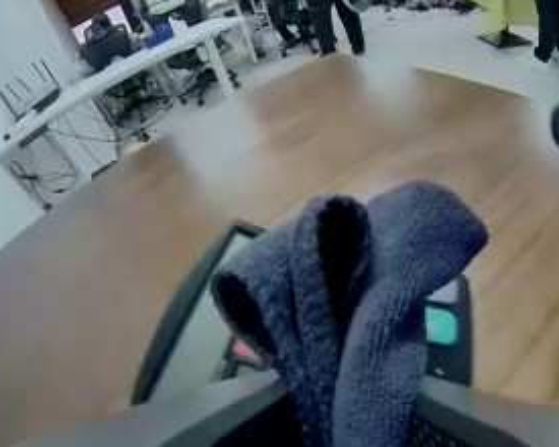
Input: I'd like to know the distance between the dark blue cloth seen at (368,336) and the point at (285,340).
Output: 0.023 m
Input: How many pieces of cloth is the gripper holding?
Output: The gripper is holding one piece of cloth.
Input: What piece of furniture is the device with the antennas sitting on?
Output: The device with the antennas is on the white table.
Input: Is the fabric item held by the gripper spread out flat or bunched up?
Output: Bunched up
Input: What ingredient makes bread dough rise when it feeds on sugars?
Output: Yeast
Input: Say whether the point at (320,352) is located less than 0.1 m from the camera that shot this. Answer yes or no.
Output: Yes
Input: At what distance from the camera does the dark blue cloth seen at (368,336) appear?
Output: 0.078 m
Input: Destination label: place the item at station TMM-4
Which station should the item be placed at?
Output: The item should be placed at station TMM-4.
